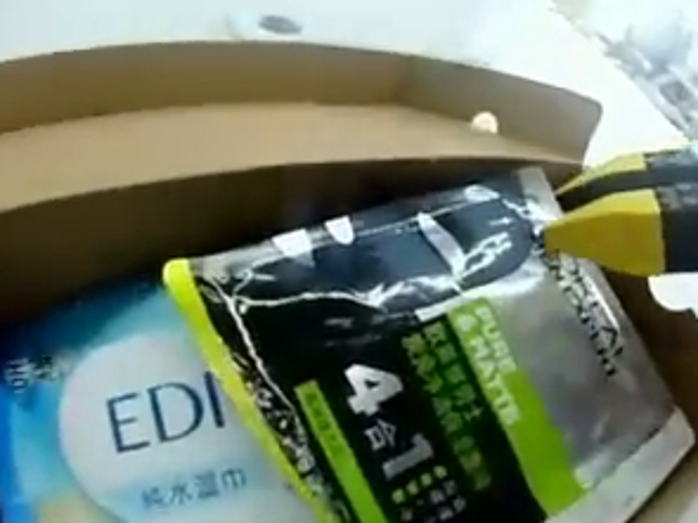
Could you work out the distance between the black-and-green pouch near <415, 377> and the blue wipes pack near <128, 472>? I need it in cm. The distance is about 9.0 centimeters.
Estimate the distance between the camera and the black-and-green pouch near <415, 377>. I need it in cm. That's 13.9 centimeters.
Estimate depth: the blue wipes pack near <128, 472>. I need it in cm. Roughly 12.8 centimeters.
If I'm looking through this camera, how far away is point <159, 261>? I need it in cm. 15.7 centimeters.
